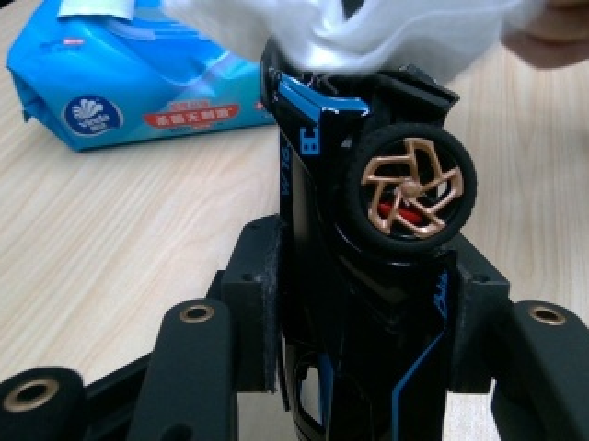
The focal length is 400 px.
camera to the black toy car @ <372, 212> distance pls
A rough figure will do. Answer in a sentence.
The black toy car @ <372, 212> sits about 3 inches away.
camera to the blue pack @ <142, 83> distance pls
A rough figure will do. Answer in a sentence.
The blue pack @ <142, 83> sits about 10 inches away.
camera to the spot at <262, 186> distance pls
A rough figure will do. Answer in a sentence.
The spot at <262, 186> sits about 10 inches away.
